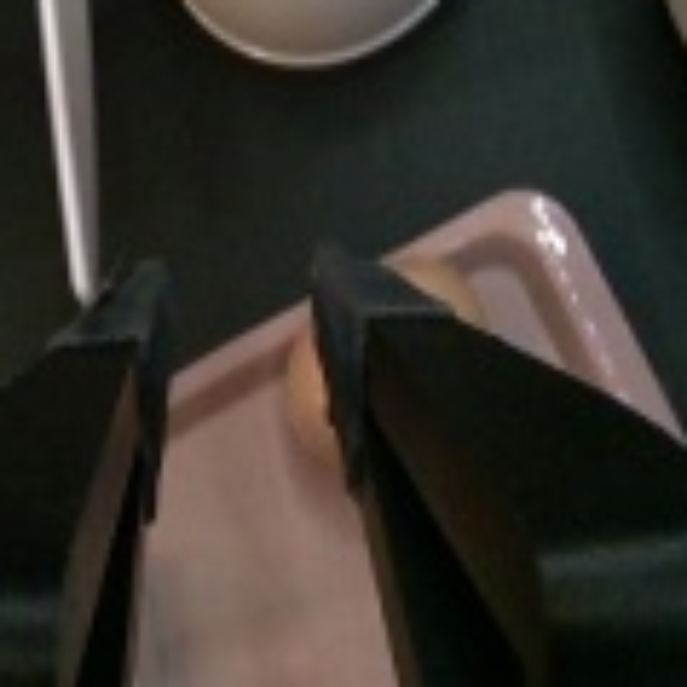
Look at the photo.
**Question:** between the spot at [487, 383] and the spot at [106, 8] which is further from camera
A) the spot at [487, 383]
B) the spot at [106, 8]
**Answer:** B

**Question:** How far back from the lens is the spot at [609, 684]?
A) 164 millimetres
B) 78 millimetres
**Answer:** B

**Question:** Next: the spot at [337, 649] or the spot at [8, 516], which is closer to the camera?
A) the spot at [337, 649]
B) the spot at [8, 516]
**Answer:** B

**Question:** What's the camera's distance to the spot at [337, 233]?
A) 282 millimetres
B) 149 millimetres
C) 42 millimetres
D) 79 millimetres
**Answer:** A

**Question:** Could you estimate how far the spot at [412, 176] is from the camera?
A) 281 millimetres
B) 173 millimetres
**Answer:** A

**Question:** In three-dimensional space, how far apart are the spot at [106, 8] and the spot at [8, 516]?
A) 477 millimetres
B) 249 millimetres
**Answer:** B

